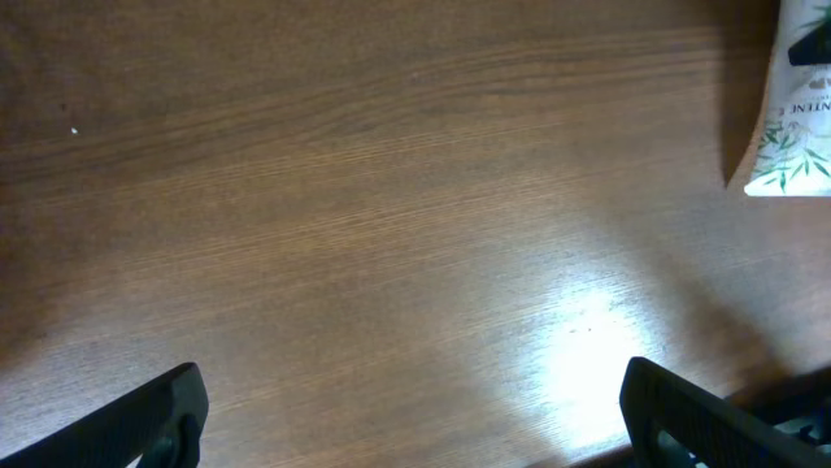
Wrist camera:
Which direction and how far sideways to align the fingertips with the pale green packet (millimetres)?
312mm to the right.

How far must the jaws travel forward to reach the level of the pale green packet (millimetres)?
264mm.

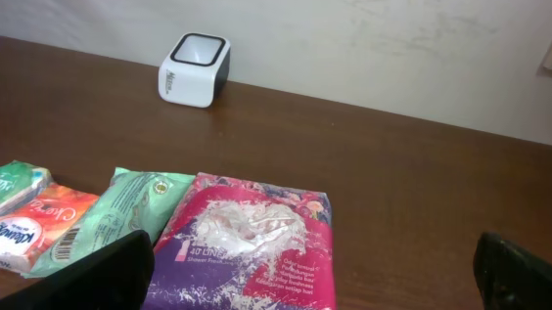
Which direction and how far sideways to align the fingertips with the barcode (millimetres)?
182mm to the left.

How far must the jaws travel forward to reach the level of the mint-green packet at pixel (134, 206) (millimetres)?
144mm.

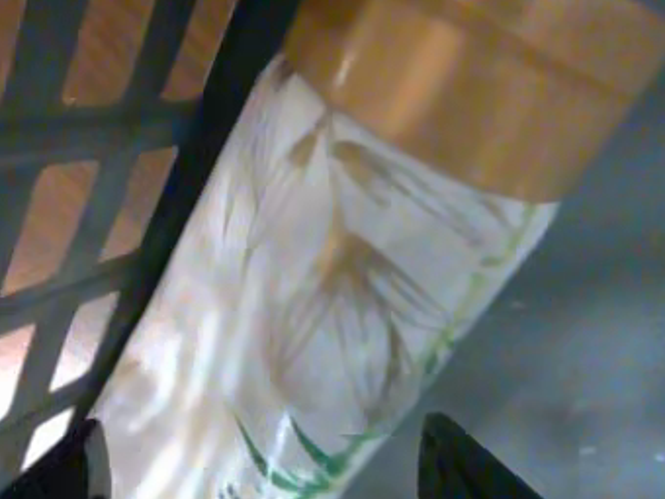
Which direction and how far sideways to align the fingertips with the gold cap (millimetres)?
24mm to the right.

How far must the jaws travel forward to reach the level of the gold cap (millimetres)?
7mm.

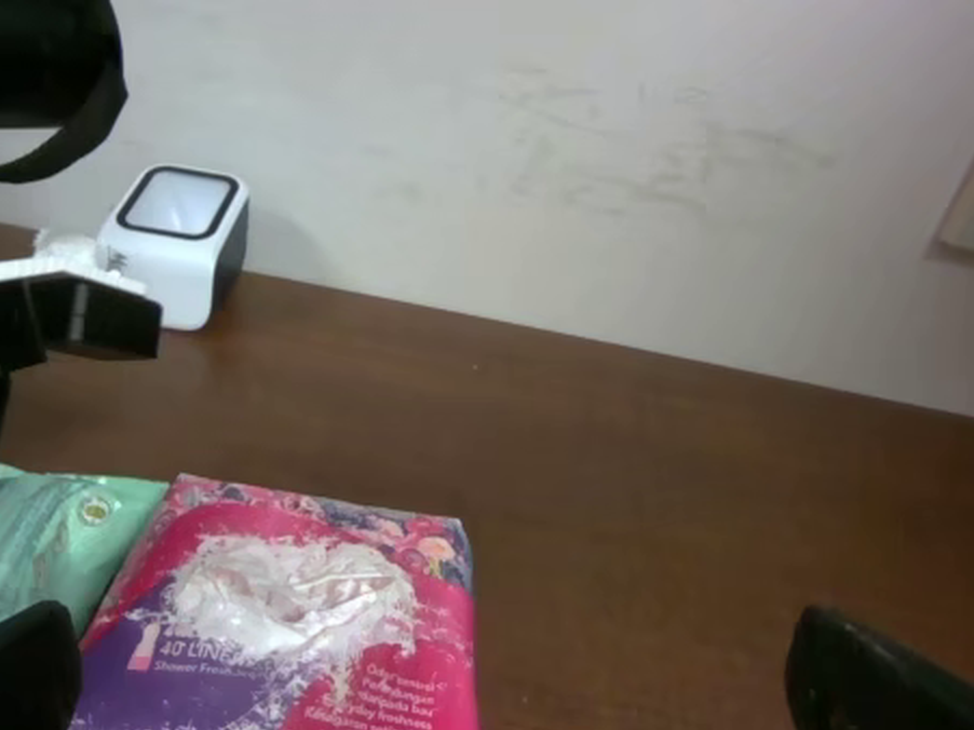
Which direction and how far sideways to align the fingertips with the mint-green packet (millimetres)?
146mm to the left.

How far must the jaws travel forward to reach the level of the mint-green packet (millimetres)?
159mm.

